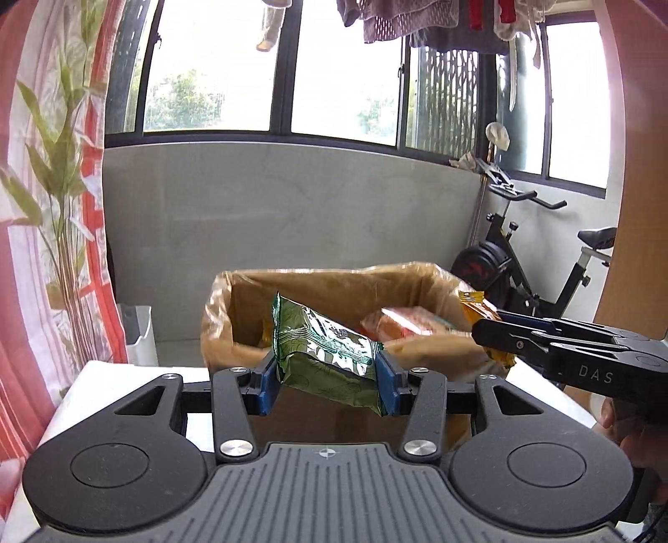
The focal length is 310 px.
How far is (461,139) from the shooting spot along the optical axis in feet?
6.215

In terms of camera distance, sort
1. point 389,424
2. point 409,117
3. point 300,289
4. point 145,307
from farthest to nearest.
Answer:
point 409,117, point 145,307, point 300,289, point 389,424

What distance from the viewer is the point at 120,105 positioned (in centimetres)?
109.5

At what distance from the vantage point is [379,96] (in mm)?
1556

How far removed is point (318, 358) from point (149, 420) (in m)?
0.072

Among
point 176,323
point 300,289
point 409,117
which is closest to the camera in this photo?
point 300,289

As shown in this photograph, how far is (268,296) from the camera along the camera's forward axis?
0.385 meters

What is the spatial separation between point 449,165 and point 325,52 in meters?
1.039

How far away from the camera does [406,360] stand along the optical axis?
232 mm

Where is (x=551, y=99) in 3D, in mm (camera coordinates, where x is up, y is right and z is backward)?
(1142, 1396, -1313)

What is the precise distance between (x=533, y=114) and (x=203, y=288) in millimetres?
2237

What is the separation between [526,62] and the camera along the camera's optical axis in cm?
140.2

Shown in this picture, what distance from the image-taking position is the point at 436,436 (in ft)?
0.210

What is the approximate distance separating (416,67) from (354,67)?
0.477m

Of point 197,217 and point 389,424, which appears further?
point 197,217

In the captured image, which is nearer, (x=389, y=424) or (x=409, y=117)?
(x=389, y=424)

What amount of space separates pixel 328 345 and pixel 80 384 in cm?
53.7

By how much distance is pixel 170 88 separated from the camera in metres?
1.153

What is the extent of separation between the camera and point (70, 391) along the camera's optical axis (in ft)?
1.241

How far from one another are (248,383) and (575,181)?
1.948 m

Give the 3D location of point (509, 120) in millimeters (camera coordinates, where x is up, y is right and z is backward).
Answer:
(1128, 1263, -1679)

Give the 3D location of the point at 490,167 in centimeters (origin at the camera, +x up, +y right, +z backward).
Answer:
(64.2, 90.6, -148.3)
